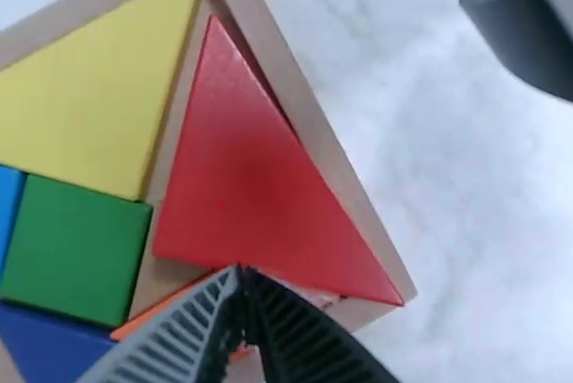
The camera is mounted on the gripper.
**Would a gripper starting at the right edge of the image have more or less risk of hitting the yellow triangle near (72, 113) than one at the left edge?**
less

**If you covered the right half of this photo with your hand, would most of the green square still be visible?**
yes

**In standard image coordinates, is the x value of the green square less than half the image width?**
yes

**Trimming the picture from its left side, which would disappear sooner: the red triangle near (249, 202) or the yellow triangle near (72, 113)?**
the yellow triangle

